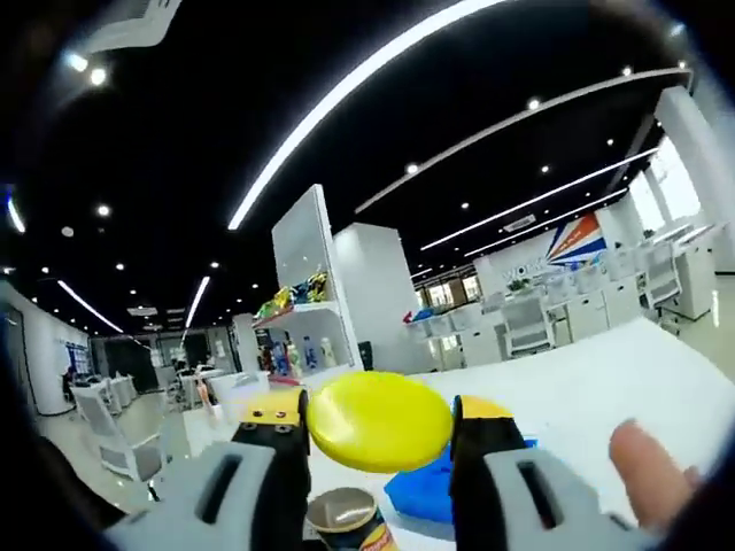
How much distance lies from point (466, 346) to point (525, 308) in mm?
754

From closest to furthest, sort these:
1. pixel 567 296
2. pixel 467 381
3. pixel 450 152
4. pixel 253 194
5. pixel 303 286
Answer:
pixel 467 381 → pixel 303 286 → pixel 567 296 → pixel 253 194 → pixel 450 152

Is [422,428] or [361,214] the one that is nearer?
[422,428]

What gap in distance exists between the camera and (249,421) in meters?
0.067

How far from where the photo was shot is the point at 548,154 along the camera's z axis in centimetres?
293.1

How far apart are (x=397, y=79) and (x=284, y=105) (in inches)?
40.17

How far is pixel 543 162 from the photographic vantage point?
3.148 m

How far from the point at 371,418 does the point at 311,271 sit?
5.047ft

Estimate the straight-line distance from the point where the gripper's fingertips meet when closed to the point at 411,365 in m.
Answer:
3.197

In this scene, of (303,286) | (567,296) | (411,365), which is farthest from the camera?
(411,365)

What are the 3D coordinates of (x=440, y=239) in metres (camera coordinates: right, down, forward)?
(1.389, -0.848, 5.363)

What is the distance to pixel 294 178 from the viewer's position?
263.3 centimetres

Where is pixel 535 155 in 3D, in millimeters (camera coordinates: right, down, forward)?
(2549, -1976, 2980)

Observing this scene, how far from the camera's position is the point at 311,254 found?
155.0cm

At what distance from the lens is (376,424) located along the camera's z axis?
8.0 cm

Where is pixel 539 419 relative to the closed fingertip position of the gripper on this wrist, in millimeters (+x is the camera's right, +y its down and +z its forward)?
(386, 301, 297)

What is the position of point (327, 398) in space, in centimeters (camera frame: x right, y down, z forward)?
(-2.2, 5.2, 9.1)

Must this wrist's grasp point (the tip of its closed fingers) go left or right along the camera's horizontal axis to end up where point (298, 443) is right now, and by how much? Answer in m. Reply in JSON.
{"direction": "left", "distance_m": 0.038}

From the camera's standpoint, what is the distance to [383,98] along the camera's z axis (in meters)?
1.813

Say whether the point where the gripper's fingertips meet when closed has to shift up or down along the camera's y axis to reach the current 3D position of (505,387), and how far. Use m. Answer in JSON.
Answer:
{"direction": "down", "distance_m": 0.340}

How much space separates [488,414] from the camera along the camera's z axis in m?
0.076

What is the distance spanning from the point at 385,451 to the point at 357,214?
12.302 ft

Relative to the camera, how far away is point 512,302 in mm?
2103

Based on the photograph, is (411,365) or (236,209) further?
(411,365)

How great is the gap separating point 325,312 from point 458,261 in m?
4.919

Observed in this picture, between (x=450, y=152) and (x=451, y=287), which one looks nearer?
(x=450, y=152)

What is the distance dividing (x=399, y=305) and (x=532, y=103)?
317.8 cm
